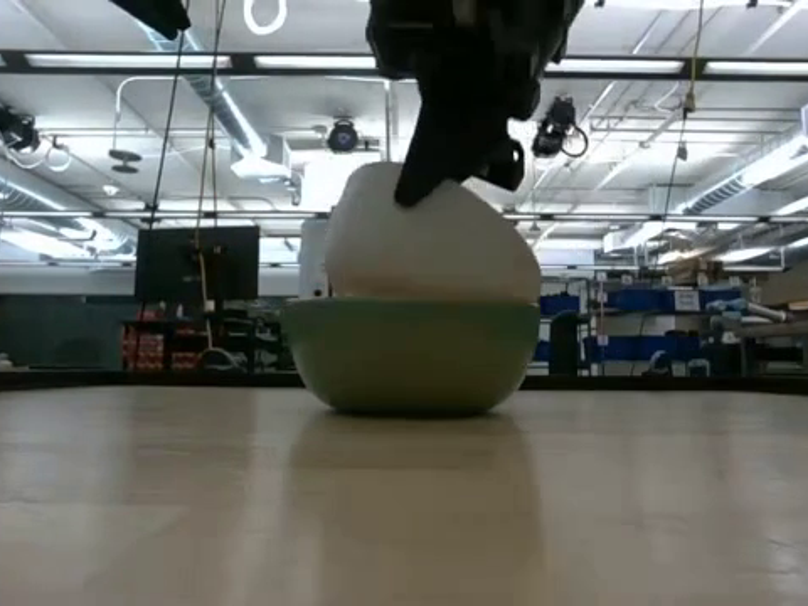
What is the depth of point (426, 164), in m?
0.30
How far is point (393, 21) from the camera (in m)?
0.32
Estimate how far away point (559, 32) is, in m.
0.32
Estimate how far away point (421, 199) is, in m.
0.31
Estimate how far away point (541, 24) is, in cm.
30.7
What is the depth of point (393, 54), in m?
0.35
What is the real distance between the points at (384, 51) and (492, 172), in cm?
11.3
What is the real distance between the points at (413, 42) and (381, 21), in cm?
2.4
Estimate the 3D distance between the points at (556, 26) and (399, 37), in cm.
9.2
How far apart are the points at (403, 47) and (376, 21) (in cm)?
2.5
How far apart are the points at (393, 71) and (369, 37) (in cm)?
3.3
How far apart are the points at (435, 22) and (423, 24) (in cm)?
1.4
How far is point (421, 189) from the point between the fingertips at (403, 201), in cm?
1.3
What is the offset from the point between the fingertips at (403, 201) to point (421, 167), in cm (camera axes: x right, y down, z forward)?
1.0, -1.7, -0.7
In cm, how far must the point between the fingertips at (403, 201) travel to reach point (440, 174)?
2.5
